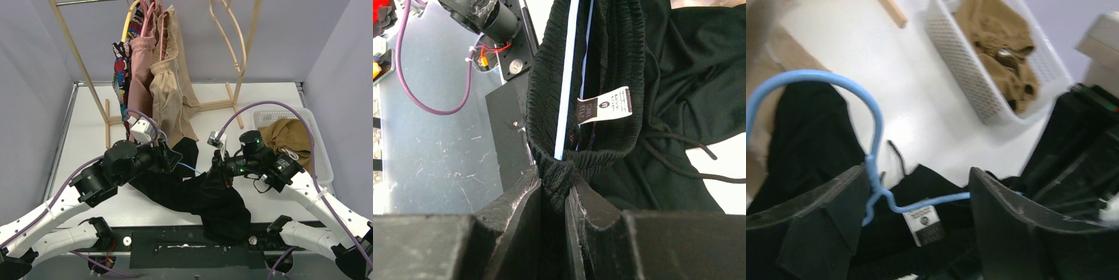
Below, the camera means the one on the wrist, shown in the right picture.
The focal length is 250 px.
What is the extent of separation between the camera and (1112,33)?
14.0cm

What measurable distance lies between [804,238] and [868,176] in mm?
71

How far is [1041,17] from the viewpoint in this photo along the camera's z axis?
2.247ft

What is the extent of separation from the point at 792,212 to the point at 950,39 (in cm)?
49.7

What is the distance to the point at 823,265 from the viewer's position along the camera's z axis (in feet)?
0.27

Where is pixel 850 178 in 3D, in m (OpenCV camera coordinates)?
(-0.038, 0.018, 0.115)

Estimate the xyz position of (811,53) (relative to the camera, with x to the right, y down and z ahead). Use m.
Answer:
(-0.208, -0.149, 0.431)

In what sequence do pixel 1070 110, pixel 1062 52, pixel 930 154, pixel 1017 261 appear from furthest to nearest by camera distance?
pixel 1062 52
pixel 930 154
pixel 1070 110
pixel 1017 261

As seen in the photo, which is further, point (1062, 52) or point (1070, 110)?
point (1062, 52)

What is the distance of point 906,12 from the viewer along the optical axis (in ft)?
1.88

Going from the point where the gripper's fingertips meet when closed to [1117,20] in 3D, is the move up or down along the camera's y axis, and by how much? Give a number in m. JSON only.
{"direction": "up", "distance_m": 0.083}

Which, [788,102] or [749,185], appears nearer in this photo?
[749,185]

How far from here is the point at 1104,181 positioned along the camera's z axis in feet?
0.63

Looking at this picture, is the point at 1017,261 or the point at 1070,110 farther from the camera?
the point at 1070,110

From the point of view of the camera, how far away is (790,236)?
0.206 ft

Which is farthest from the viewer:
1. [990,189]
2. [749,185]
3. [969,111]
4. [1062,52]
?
[1062,52]

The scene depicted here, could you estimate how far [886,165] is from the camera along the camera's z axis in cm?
42.8

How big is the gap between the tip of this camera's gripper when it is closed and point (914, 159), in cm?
30.9

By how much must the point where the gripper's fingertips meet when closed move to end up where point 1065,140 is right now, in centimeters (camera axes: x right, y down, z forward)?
(11.4, -1.8, 5.3)

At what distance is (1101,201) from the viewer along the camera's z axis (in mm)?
213

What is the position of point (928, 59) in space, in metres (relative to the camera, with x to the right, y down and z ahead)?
(-0.010, -0.175, 0.554)

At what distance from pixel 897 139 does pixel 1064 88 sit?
0.42 m

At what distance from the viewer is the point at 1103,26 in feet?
0.47

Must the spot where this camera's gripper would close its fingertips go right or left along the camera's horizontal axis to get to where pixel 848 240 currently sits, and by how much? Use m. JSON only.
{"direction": "left", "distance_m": 0.028}

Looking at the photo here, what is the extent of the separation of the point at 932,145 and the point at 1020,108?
0.21m

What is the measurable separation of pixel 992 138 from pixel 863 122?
289 mm
